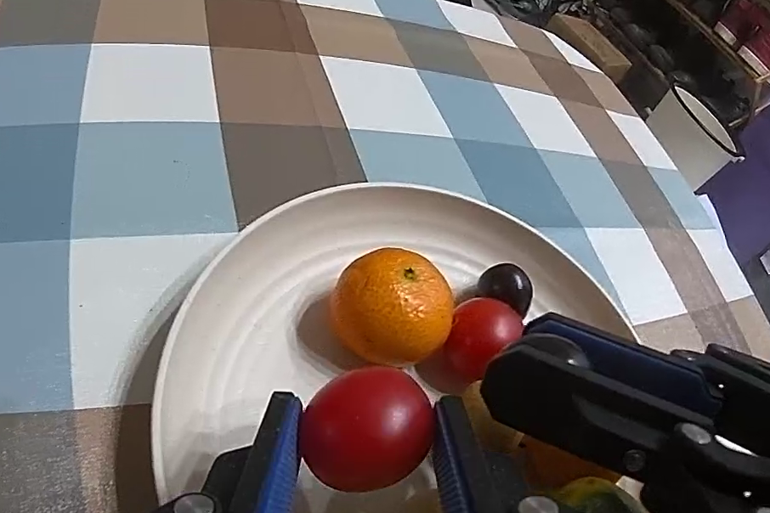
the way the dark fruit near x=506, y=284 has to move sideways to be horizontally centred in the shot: left.
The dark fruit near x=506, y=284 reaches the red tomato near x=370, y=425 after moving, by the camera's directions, 53 millimetres left, 29 millimetres down and 87 millimetres back.
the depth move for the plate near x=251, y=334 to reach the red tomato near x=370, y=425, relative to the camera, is closer
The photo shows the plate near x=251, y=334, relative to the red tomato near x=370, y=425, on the left.
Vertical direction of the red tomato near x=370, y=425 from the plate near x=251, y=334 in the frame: down
